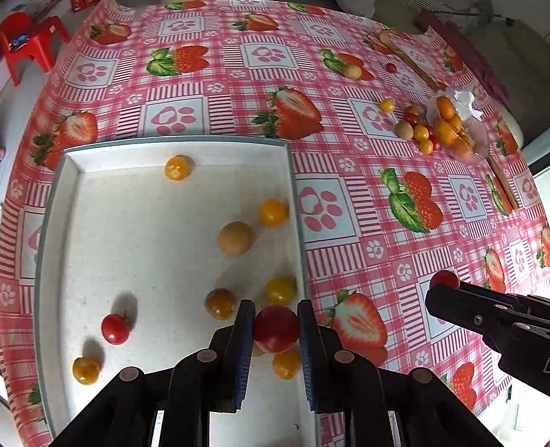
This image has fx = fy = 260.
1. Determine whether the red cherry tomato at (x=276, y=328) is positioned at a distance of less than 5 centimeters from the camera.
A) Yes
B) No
B) No
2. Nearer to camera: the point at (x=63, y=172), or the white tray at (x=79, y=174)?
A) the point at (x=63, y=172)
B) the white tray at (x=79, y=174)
A) the point at (x=63, y=172)
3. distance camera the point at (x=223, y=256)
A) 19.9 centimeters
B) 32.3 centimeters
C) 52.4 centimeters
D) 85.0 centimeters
A) 19.9 centimeters
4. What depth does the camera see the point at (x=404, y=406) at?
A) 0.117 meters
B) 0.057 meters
B) 0.057 meters
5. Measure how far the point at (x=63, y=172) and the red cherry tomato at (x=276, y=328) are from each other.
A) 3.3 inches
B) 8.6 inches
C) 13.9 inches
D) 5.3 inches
B) 8.6 inches
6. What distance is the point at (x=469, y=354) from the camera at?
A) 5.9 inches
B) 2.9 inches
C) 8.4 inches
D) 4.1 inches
C) 8.4 inches
